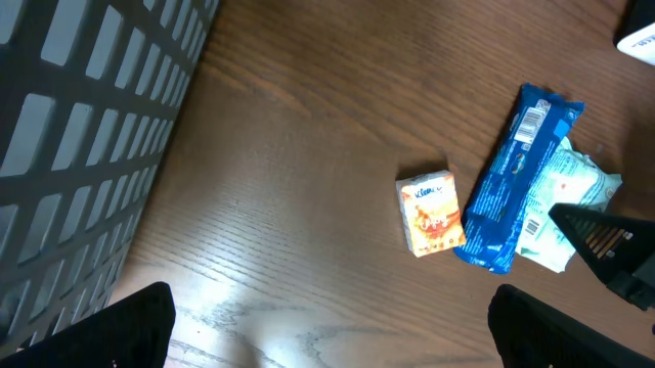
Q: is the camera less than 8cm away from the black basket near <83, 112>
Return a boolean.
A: false
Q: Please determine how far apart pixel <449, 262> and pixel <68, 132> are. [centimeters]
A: approximately 33.9cm
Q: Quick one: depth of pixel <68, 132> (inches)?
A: approximately 5.1in
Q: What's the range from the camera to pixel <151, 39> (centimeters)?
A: approximately 17.8cm
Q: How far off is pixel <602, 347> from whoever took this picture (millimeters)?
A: approximately 60mm
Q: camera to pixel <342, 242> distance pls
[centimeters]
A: approximately 33.6cm
